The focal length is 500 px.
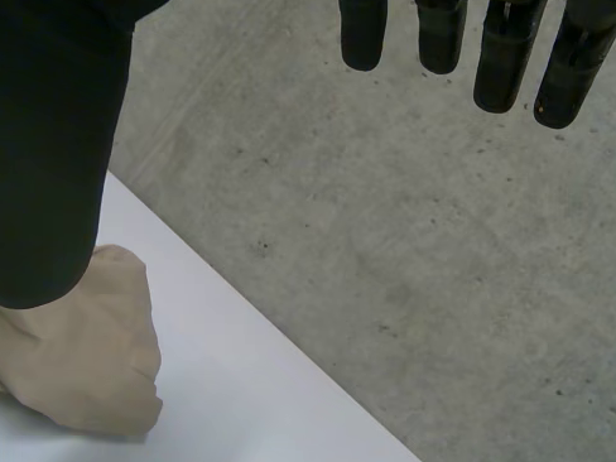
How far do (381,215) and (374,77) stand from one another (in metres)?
0.178

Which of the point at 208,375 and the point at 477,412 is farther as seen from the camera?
the point at 477,412

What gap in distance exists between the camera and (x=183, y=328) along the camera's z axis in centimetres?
55.5

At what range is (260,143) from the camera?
692mm

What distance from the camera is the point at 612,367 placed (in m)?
0.624

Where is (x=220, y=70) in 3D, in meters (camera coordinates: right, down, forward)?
(-0.118, -0.218, 0.691)

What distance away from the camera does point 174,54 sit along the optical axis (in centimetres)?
70.3

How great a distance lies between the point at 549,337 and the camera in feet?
2.091

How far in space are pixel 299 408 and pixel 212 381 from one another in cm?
12.9

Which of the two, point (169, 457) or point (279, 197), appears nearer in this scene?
point (169, 457)

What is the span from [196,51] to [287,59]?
129 mm

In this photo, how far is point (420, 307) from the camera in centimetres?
67.2

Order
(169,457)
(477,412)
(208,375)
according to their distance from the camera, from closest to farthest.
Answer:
1. (169,457)
2. (208,375)
3. (477,412)

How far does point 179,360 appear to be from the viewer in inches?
19.95

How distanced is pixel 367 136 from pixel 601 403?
47.6cm

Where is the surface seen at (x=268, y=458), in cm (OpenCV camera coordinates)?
(-3.9, 22.3, 48.1)

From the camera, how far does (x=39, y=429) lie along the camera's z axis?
1.122 feet

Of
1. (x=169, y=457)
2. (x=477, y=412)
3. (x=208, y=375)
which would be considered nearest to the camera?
(x=169, y=457)

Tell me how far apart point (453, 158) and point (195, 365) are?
0.401 meters

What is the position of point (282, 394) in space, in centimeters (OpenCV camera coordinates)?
(-3.0, 19.4, 58.5)

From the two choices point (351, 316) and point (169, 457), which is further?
point (351, 316)

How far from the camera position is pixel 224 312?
2.122 ft

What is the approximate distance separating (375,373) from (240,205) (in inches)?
12.04
